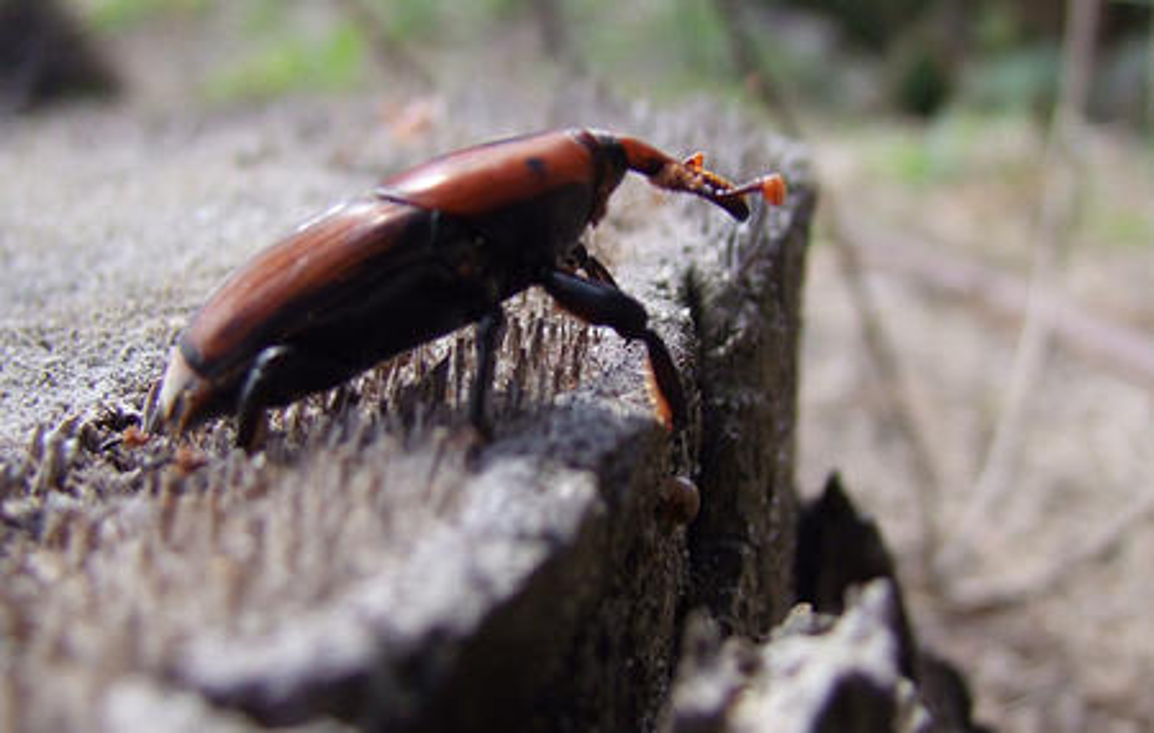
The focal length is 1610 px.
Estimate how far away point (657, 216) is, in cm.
10.0
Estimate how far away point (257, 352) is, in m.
0.075
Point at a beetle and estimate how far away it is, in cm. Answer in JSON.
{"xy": [426, 278], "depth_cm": 7.5}
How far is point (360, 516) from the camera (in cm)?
6.1
